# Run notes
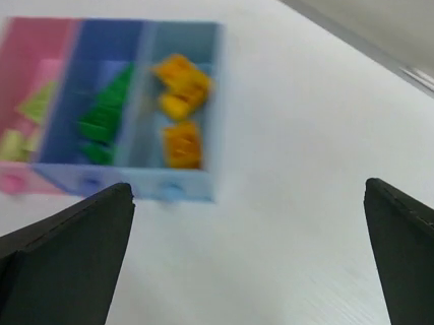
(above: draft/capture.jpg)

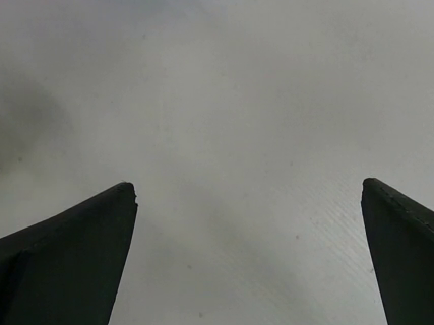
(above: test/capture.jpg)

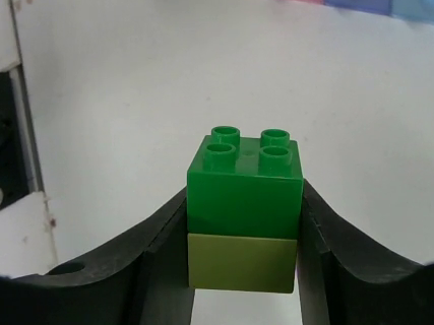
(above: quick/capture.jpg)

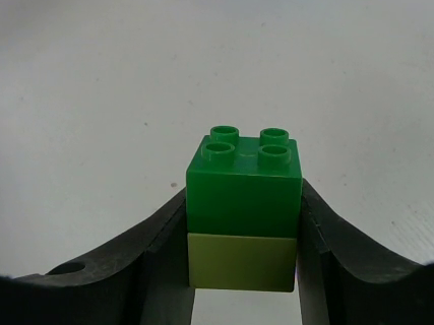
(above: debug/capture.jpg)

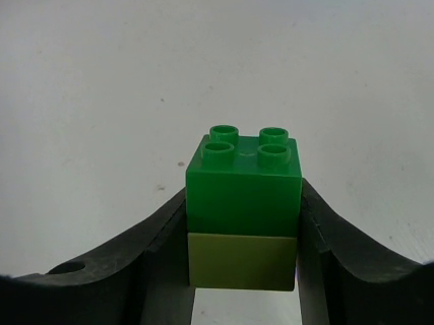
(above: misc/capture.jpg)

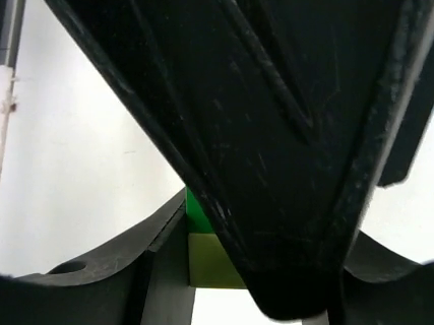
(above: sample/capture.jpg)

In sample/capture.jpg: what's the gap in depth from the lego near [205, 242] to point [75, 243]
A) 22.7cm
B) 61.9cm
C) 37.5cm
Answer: A) 22.7cm
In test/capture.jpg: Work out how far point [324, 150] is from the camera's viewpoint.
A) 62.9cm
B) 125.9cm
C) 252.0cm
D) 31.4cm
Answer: D) 31.4cm
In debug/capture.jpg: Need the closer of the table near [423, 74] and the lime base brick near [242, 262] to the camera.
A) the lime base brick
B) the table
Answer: A) the lime base brick
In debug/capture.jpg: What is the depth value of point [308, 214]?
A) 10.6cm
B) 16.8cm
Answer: A) 10.6cm
